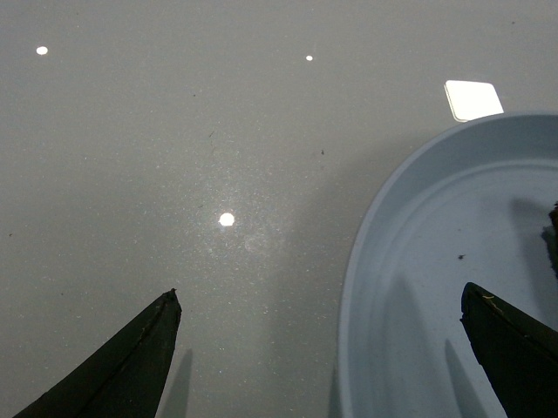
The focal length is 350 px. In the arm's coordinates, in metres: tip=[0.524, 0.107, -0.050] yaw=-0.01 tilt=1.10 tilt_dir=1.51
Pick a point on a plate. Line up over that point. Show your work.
Plate: pixel (418, 262)
Where the gripper would land: (293, 317)
Error right in the image ~ 0.048 m
Error up in the image ~ 0.020 m
Image right, in the arm's axes = (cos(yaw), sin(yaw)) = (cos(-0.01), sin(-0.01)) = (1.000, -0.010)
Image up, in the arm's axes = (-sin(yaw), cos(yaw)) = (0.010, 1.000)
Move = error right * image right + error up * image up = 0.048 * (1.000, -0.010) + 0.020 * (0.010, 1.000) = (0.048, 0.020) m
Goal = tip + move = (0.524, 0.107) + (0.048, 0.020) = (0.572, 0.127) m
Length of the move = sqrt(0.048**2 + 0.020**2) = 0.052 m
Lined up before moving (within 0.02 m)? 0.052 >= 0.02, so no
